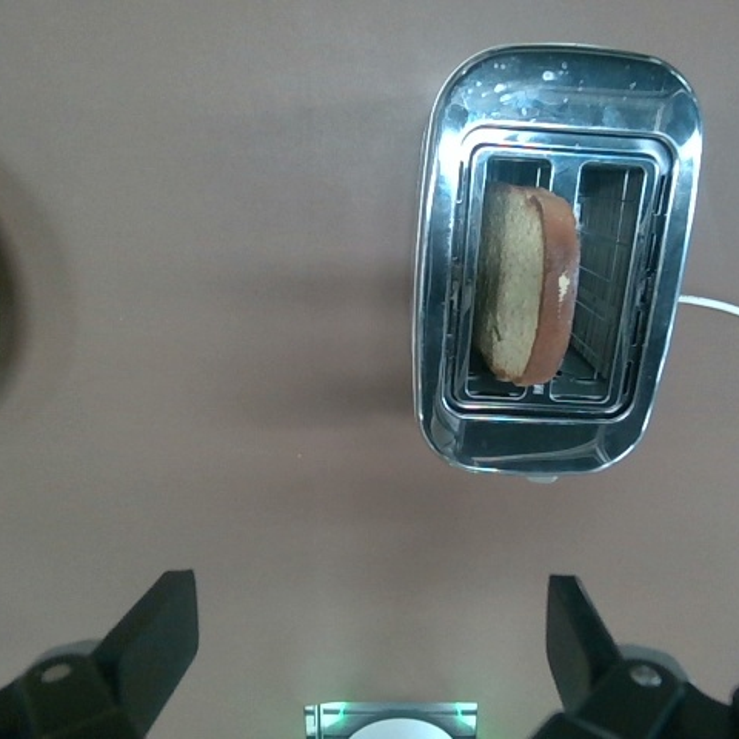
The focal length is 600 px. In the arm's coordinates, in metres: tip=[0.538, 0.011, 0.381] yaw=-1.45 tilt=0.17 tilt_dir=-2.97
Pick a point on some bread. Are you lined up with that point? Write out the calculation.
Bread: at (528, 239)
Spot straight below the gripper: (397, 317)
Error right in the picture ~ 0.072 m
Error up in the picture ~ 0.082 m
Picture right, in the arm's axes = (cos(yaw), sin(yaw)) = (cos(-1.45), sin(-1.45)) = (0.121, -0.993)
Picture up, in the arm's axes = (-sin(yaw), cos(yaw)) = (0.993, 0.121)
Move = error right * picture right + error up * picture up = 0.072 * (0.121, -0.993) + 0.082 * (0.993, 0.121) = (0.090, -0.062) m
Goal = tip + move = (0.538, 0.011) + (0.090, -0.062) = (0.628, -0.051) m
Distance to move = sqrt(0.090**2 + (-0.062)**2) = 0.109 m
Lined up (within 0.02 m)? 0.109 >= 0.02, so no
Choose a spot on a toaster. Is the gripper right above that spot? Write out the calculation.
Toaster: at (596, 127)
Spot straight below the gripper: (397, 317)
Error right in the picture ~ 0.112 m
Error up in the picture ~ 0.139 m
Picture right, in the arm's axes = (cos(yaw), sin(yaw)) = (cos(-1.45), sin(-1.45)) = (0.121, -0.993)
Picture up, in the arm's axes = (-sin(yaw), cos(yaw)) = (0.993, 0.121)
Move = error right * picture right + error up * picture up = 0.112 * (0.121, -0.993) + 0.139 * (0.993, 0.121) = (0.152, -0.094) m
Goal = tip + move = (0.538, 0.011) + (0.152, -0.094) = (0.690, -0.083) m
Distance to move = sqrt(0.152**2 + (-0.094)**2) = 0.179 m
Lined up (within 0.02 m)? 0.179 >= 0.02, so no
